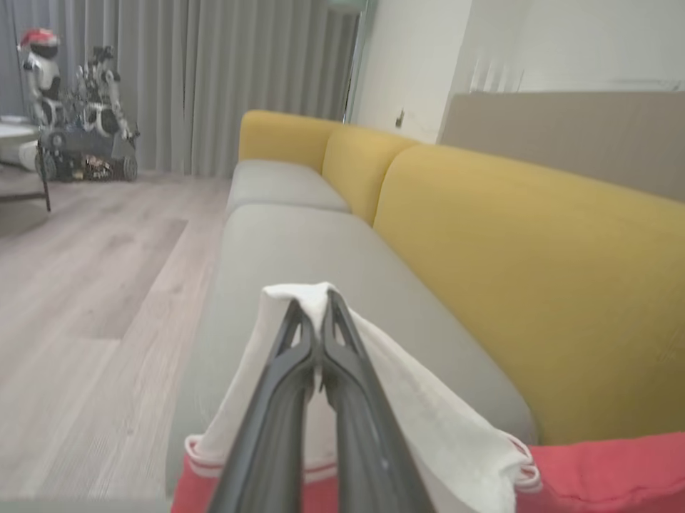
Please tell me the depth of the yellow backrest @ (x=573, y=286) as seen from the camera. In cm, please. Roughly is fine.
about 59 centimeters
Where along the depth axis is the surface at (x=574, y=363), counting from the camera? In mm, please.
about 564 millimeters
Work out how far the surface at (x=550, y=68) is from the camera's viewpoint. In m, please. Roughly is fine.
about 1.44 meters
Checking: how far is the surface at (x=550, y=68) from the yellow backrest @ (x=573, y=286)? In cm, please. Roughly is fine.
about 125 centimeters
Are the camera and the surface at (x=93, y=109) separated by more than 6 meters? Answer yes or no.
no
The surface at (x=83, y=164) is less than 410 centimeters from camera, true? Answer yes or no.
yes
